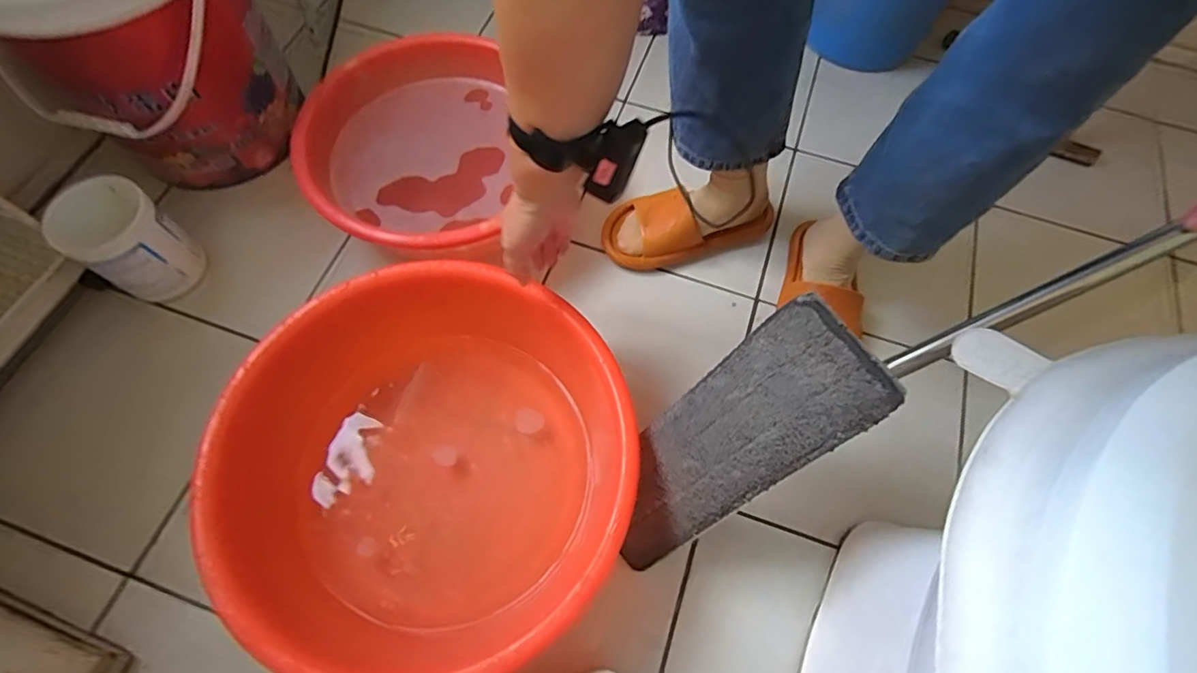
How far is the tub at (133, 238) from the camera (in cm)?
72.4
